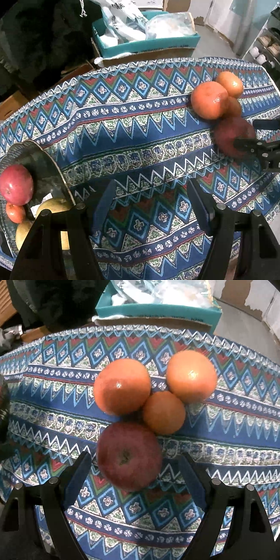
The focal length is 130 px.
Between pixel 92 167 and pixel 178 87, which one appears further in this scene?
pixel 178 87

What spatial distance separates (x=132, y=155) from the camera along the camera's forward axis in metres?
0.18

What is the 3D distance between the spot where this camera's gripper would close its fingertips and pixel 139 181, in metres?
0.04

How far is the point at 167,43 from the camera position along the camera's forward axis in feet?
1.08

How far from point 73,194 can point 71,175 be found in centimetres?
2.7

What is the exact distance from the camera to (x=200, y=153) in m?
0.19

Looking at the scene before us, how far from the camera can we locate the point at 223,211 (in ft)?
0.20

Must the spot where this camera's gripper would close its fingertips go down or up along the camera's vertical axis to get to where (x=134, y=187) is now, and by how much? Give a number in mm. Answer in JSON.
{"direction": "down", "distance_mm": 20}

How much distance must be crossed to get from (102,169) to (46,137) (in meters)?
0.14

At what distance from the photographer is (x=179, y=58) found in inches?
8.95

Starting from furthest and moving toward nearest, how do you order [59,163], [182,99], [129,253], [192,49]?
[192,49] → [182,99] → [59,163] → [129,253]

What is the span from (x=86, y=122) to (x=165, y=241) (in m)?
0.20

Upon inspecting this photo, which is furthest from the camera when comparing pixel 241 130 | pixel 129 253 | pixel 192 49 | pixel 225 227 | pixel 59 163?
pixel 192 49

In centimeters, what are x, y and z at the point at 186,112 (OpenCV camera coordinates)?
(7.9, -4.8, 21.5)

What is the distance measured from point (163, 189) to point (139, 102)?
5.46 inches

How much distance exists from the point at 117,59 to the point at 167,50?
0.17m

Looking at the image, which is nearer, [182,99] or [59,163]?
[59,163]

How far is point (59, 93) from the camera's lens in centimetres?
21.2

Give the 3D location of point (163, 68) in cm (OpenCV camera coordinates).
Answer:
(4.2, -13.6, 22.2)

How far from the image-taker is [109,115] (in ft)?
0.62

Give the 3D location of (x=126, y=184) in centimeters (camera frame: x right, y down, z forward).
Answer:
(-1.7, 5.5, 15.9)

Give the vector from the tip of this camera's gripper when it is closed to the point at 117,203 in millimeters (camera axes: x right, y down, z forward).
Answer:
(-39, 37, 18)

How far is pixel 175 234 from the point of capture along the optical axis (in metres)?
0.14

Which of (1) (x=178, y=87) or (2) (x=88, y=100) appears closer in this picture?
(2) (x=88, y=100)

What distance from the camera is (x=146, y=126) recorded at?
0.20 metres

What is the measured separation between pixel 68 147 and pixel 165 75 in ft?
0.69

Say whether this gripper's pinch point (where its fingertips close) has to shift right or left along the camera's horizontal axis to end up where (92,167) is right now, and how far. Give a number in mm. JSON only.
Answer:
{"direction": "left", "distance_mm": 70}
